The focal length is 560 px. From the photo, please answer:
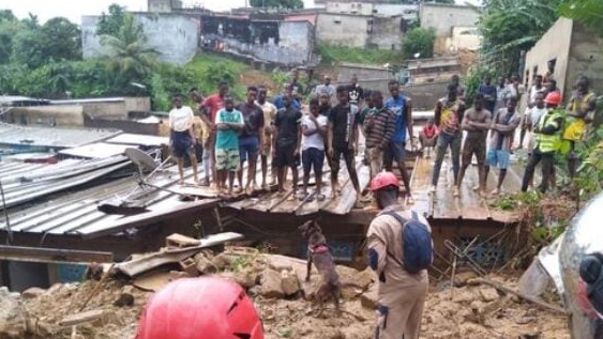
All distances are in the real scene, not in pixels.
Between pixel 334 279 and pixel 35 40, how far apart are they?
36.3m

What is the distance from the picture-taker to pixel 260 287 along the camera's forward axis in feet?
21.1

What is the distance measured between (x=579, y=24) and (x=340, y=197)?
5.75m

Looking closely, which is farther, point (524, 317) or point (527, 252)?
point (527, 252)

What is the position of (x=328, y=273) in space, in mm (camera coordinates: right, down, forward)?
(290, 1121, 5977)

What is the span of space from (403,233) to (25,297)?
5084mm

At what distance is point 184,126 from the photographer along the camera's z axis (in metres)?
9.54

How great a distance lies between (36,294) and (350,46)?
34602mm

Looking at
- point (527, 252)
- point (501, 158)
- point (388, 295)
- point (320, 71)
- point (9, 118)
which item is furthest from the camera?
point (320, 71)

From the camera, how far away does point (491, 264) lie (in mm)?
7682

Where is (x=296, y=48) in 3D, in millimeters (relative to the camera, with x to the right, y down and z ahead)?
(-348, -8006, 36910)

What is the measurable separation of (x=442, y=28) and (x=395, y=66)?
5.51 m

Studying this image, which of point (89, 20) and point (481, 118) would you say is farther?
point (89, 20)

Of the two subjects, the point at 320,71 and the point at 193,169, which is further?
the point at 320,71

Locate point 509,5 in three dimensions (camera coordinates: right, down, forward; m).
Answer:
(7.75, -6.11, 20.71)

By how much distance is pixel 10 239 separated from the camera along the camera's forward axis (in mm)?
8276

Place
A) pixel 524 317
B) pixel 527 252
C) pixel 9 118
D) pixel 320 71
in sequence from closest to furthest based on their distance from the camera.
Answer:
1. pixel 524 317
2. pixel 527 252
3. pixel 9 118
4. pixel 320 71

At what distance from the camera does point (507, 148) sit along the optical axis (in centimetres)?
876

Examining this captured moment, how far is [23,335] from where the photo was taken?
16.3 feet

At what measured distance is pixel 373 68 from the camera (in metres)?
33.6

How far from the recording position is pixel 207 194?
922 cm

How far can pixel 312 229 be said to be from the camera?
6.08 m

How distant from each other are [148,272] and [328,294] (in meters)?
2.25
